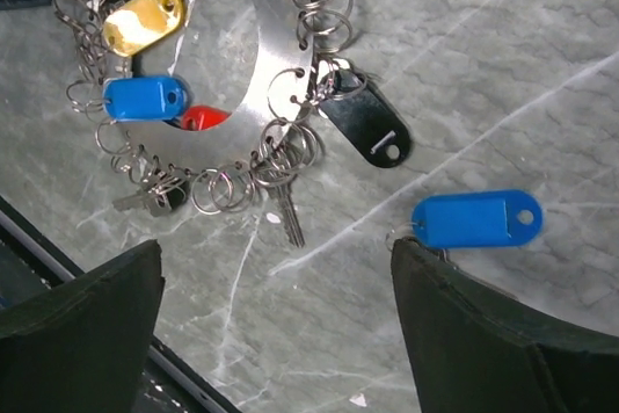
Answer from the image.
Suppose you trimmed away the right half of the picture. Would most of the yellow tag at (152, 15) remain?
yes

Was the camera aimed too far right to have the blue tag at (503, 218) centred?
no

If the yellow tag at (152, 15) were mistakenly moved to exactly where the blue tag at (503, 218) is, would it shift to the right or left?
right

